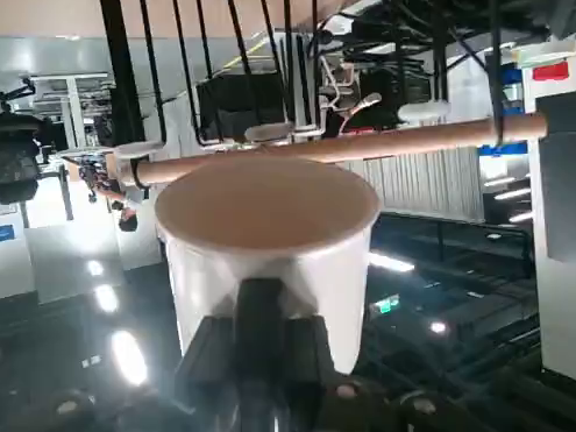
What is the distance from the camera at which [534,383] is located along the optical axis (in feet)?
12.843

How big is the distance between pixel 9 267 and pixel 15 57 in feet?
11.524

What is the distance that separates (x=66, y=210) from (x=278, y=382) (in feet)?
20.854

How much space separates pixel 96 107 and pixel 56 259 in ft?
7.141

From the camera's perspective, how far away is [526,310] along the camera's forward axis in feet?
16.517

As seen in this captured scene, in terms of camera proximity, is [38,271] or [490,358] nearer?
[490,358]

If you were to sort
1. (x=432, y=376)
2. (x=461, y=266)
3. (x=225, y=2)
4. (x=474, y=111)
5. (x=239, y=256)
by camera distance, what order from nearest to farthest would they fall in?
(x=239, y=256) → (x=225, y=2) → (x=474, y=111) → (x=432, y=376) → (x=461, y=266)

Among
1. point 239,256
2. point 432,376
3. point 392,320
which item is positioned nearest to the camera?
point 239,256

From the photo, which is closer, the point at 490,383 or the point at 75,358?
the point at 490,383

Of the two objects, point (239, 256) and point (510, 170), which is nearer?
point (239, 256)

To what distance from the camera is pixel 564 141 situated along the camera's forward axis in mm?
776

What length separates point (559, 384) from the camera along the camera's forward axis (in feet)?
12.778

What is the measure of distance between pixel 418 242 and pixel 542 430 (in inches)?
130.74

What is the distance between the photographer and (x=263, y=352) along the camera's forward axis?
0.117m

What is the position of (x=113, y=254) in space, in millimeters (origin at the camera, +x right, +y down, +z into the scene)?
(-2393, 523, 6207)

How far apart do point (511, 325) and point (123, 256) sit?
495.8cm

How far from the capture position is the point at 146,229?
20.797 ft

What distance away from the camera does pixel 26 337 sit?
6.219 meters

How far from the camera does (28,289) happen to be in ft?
19.752

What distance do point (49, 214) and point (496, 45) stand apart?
640.0 cm

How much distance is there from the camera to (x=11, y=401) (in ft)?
16.453

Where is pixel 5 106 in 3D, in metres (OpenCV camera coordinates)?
(-2.717, -1.052, 4.269)

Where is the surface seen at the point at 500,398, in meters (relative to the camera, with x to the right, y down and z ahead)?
(1.804, 1.548, 3.841)
